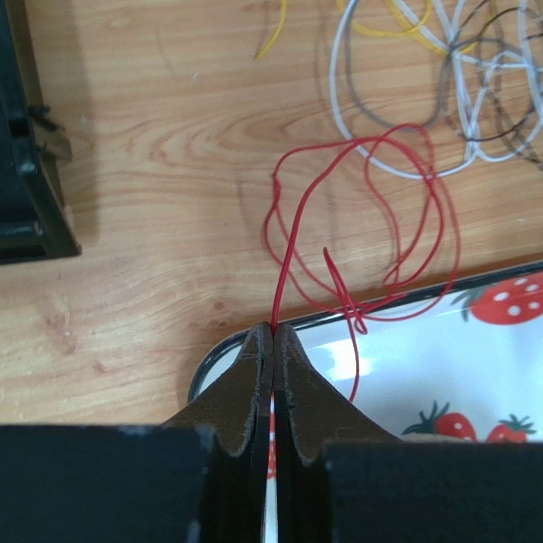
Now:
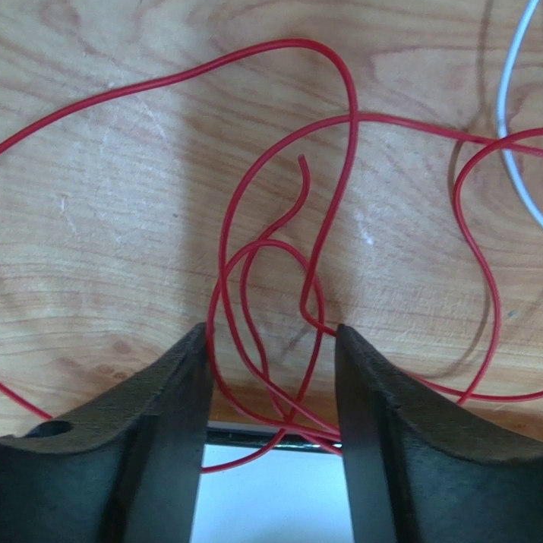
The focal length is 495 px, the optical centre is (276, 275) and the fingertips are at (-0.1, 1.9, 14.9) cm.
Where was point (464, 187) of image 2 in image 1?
[347, 166]
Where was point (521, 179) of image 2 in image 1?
[370, 155]
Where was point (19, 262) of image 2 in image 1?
[160, 273]
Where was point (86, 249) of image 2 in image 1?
[190, 256]
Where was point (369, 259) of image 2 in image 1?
[322, 214]
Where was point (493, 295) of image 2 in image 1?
[387, 212]
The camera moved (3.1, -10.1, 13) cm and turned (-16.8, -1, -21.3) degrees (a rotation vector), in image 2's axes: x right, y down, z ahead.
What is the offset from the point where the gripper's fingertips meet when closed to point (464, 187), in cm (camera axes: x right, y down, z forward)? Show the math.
Match in image 1: (347, 166)
Lens distortion: small
Without the rotation = (347, 166) rotated by (16.8, 1, 21.3) degrees = (431, 42)
Shift in y = 42 - 187 = -145 px
Pixels from centre = 42 - 275 = -233 px
Depth = (focal length · move down - pixels from centre · move ahead) / shift = (495 · (-10.1) - (-233) · 13) / (-145) = (-4999.5 - (-3029)) / (-145) = -1970.5 / (-145) = 13.6 cm
Right of the camera = (x - centre x) · depth / focal length = (464 - 276) · 13.6 / 495 = 5.2 cm
Down from the camera = (y - centre y) · depth / focal length = (187 - 275) · 13.6 / 495 = -2.4 cm
Offset = (right, down, depth) - fingertips = (5.2, -2.4, 13.6) - (-0.1, 1.9, 14.9) = (5.3, -4.3, -1.3) cm
If I closed now, would that point be between the fingertips? no
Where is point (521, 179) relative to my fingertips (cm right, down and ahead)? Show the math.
Match in image 1: (370, 155)
Lens distortion: small
Without the rotation = (370, 155) rotated by (16.8, 1, 21.3) degrees = (460, 39)
Shift in y = 39 - 179 = -140 px
Pixels from centre = 39 - 275 = -236 px
Depth = (focal length · move down - pixels from centre · move ahead) / shift = (495 · (-10.1) - (-236) · 13) / (-140) = (-4999.5 - (-3068)) / (-140) = -1931.5 / (-140) = 13.8 cm
Right of the camera = (x - centre x) · depth / focal length = (521 - 276) · 13.8 / 495 = 6.8 cm
Down from the camera = (y - centre y) · depth / focal length = (179 - 275) · 13.8 / 495 = -2.7 cm
Offset = (right, down, depth) - fingertips = (6.8, -2.7, 13.8) - (-0.1, 1.9, 14.9) = (6.9, -4.6, -1.1) cm
If I closed now, would that point be between the fingertips? no
